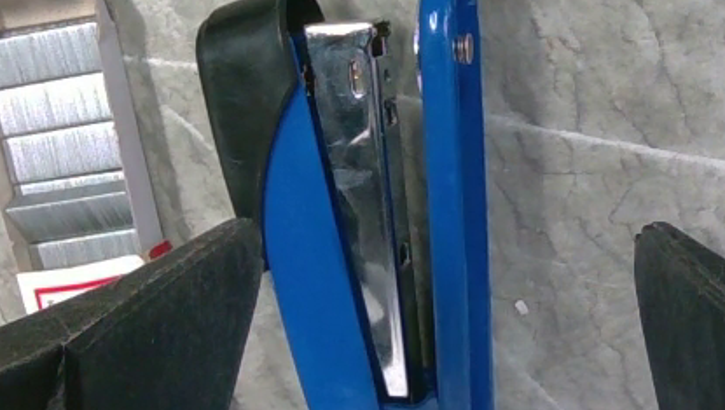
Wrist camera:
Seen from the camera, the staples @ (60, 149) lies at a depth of 21cm.
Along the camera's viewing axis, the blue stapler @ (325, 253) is 18cm out.
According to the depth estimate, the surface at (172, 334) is 11cm from the camera.
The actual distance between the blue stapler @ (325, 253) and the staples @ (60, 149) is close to 8cm.
